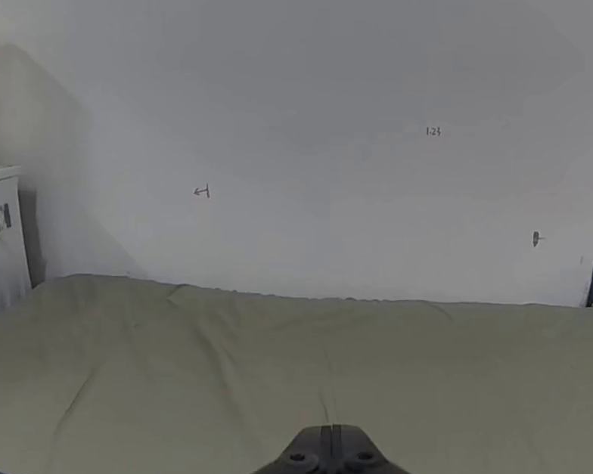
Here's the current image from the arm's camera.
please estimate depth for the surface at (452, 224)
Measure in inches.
45.6
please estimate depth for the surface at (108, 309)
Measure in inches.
39.7
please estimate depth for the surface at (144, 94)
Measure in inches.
46.8
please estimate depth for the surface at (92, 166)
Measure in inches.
49.8
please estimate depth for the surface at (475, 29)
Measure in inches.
40.3
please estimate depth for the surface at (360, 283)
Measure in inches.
48.5
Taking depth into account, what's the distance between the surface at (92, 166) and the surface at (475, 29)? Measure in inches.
47.6
